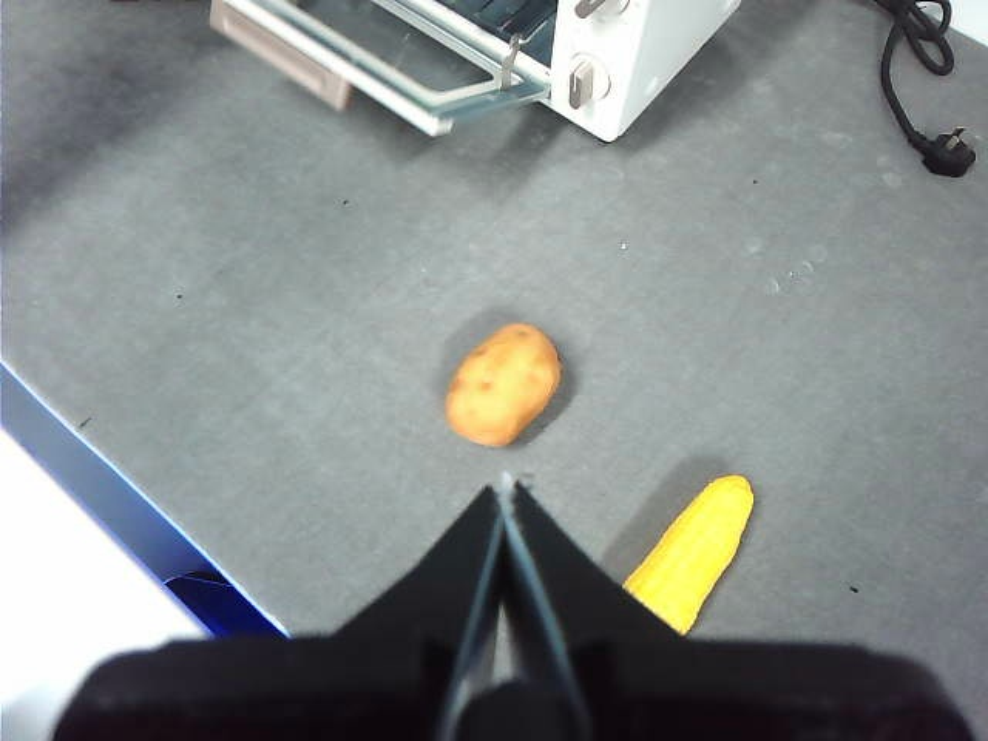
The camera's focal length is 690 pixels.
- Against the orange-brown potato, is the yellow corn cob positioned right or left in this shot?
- Right
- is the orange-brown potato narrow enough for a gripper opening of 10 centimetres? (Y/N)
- Y
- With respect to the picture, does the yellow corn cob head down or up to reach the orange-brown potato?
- Up
